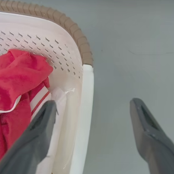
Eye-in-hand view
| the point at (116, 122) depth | 29.3 cm. |
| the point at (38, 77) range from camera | 24.4 cm. |
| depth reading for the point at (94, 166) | 28.7 cm. |
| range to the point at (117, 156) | 28.5 cm. |
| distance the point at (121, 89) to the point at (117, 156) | 10.3 cm. |
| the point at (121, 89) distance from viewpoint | 29.9 cm. |
